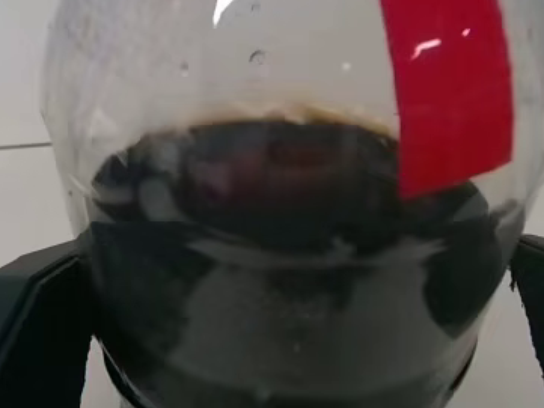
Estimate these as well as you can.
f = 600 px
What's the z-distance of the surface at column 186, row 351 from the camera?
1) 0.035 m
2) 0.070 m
2
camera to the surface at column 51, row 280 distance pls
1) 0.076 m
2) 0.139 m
1
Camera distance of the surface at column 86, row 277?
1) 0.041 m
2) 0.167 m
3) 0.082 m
3
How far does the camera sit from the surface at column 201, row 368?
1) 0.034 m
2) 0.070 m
2
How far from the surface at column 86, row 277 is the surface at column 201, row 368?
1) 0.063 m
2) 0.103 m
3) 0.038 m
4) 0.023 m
4
